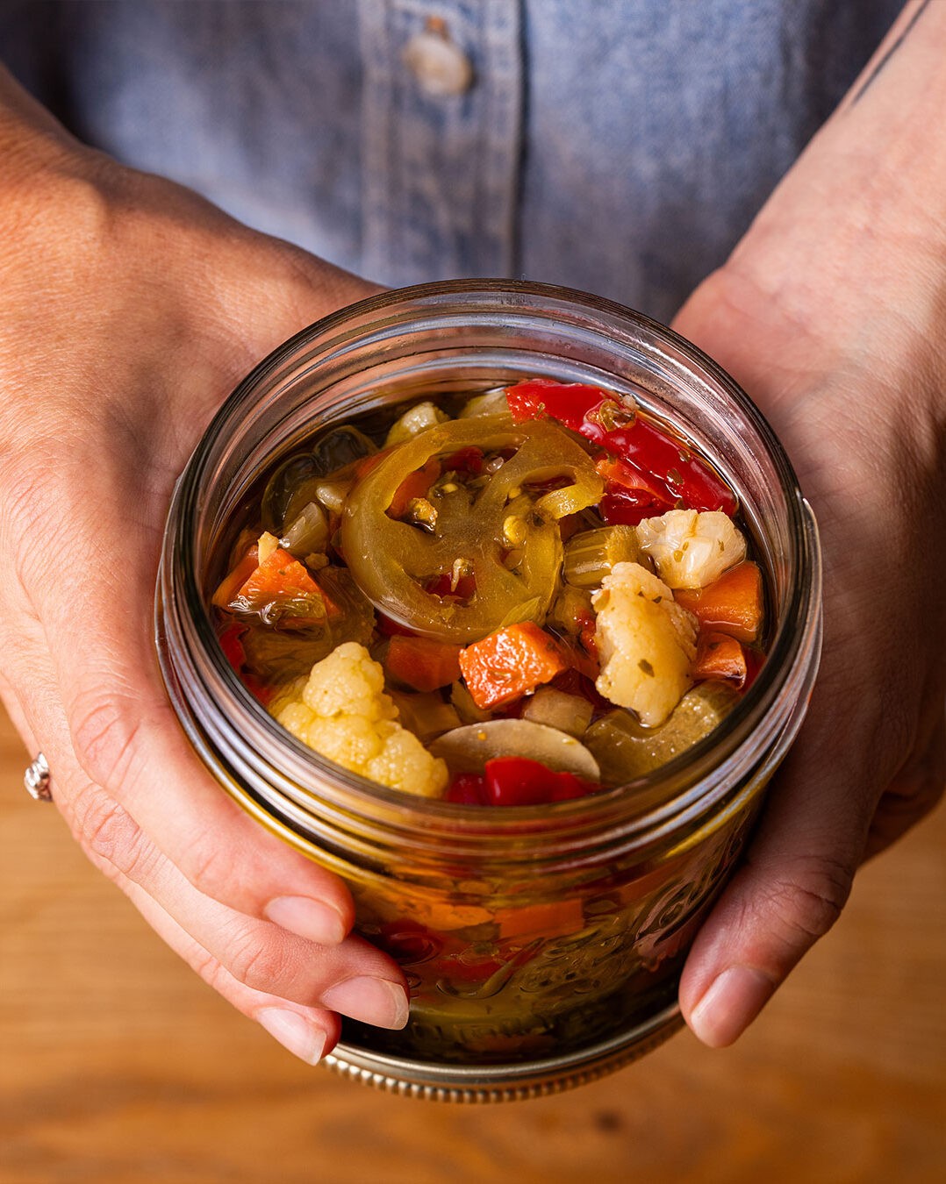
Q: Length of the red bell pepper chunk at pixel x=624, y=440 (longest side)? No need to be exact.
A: Roughly 38mm
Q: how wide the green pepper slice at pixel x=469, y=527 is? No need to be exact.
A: Roughly 32mm
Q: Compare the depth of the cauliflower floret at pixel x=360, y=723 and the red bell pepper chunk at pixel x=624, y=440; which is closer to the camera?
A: The cauliflower floret
